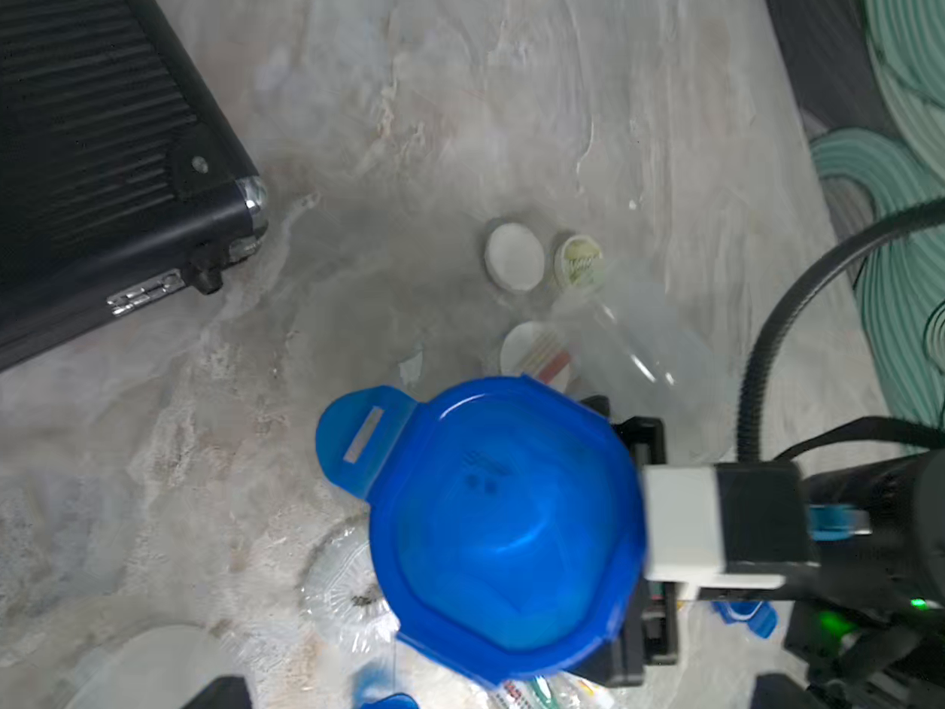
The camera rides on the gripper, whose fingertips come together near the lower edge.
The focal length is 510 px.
Is the blue lid seen at (496, 476) beyond where the jaws end up after a 3.6 in advance along their pointing direction? Reply YES or NO.
NO.

